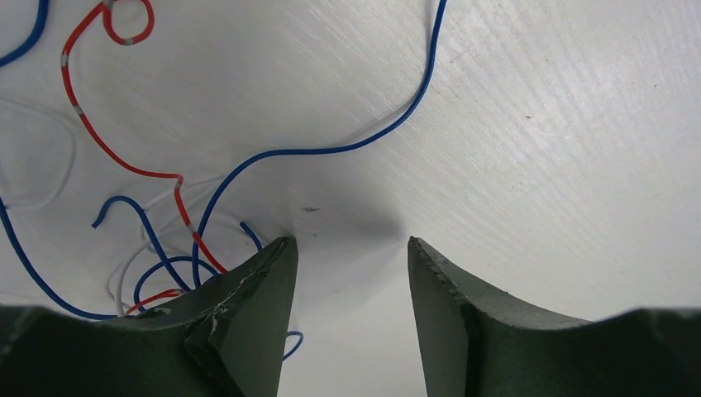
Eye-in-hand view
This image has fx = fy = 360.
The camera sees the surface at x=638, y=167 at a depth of 156mm.
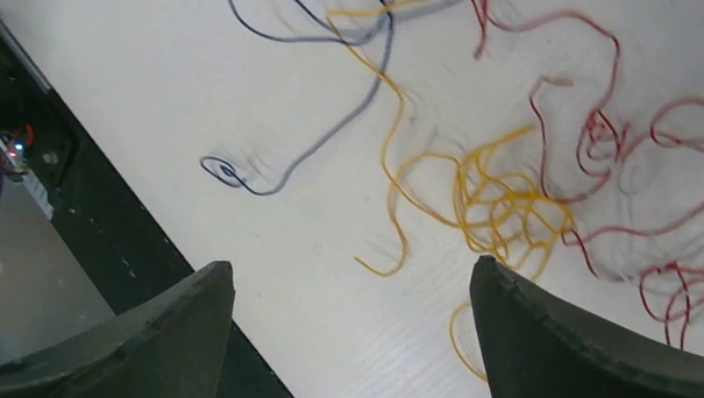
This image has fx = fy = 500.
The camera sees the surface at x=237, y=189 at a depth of 389mm.
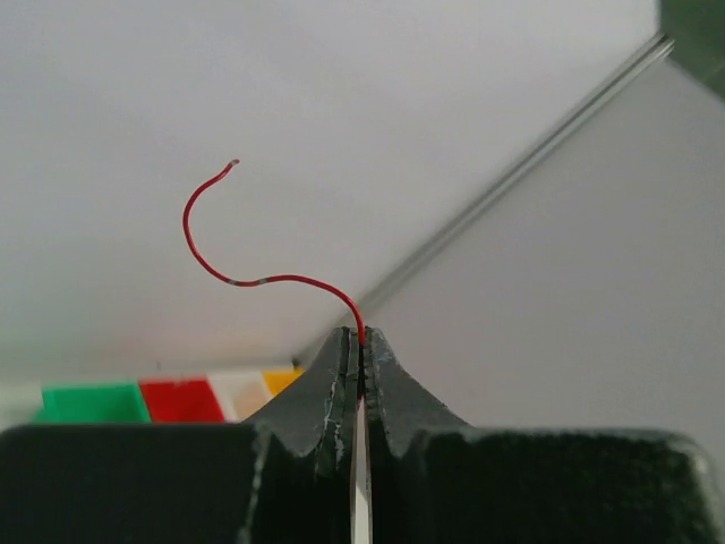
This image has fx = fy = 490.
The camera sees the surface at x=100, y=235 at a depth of 543mm.
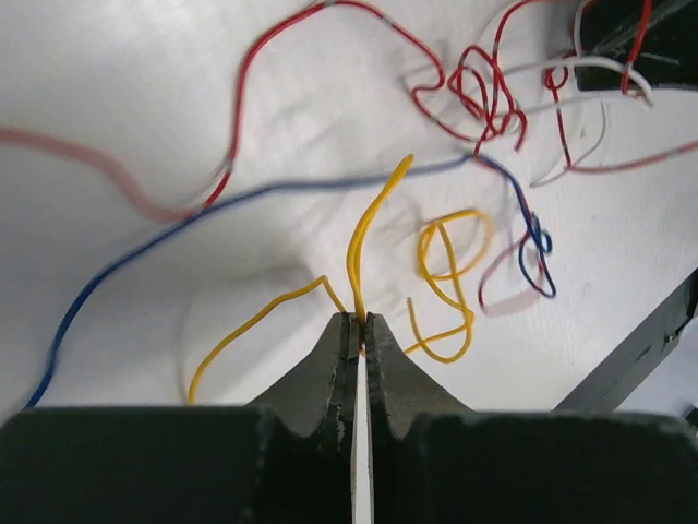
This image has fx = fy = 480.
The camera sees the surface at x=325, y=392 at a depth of 84mm.
